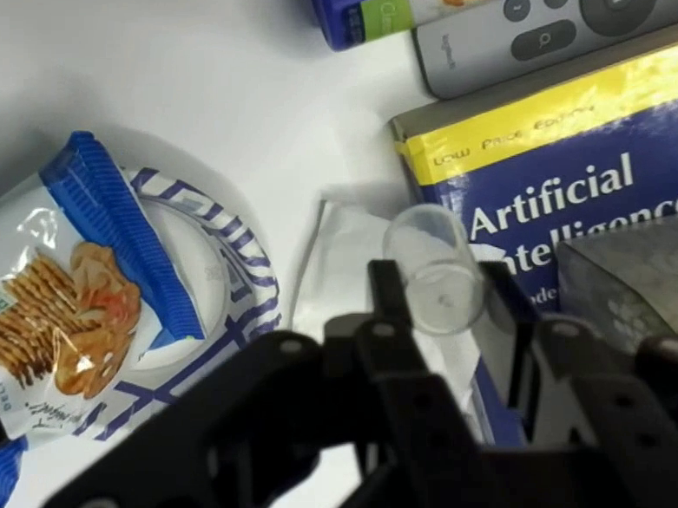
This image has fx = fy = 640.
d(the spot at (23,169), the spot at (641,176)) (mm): 294
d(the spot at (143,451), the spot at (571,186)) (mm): 254
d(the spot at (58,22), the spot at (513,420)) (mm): 296
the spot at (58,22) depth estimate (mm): 278
